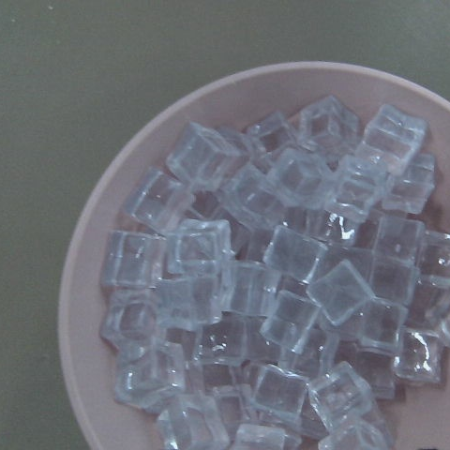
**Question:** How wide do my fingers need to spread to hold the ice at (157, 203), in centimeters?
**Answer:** 2.3 centimeters

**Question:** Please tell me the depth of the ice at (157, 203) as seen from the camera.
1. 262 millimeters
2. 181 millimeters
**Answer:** 2

